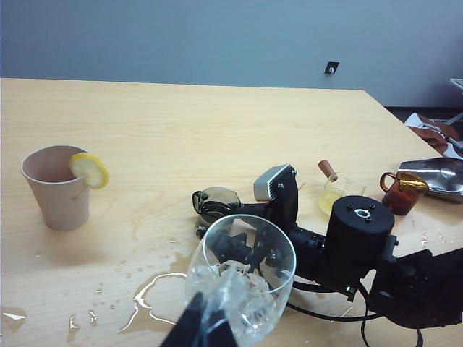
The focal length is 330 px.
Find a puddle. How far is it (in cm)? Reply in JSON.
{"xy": [163, 293], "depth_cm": 39.4}
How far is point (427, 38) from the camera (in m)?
2.433
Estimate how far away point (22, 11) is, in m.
1.400
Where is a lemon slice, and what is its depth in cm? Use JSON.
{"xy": [90, 168], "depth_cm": 38.0}
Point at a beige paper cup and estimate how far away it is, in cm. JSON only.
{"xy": [62, 189], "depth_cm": 37.8}
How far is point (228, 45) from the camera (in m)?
1.880
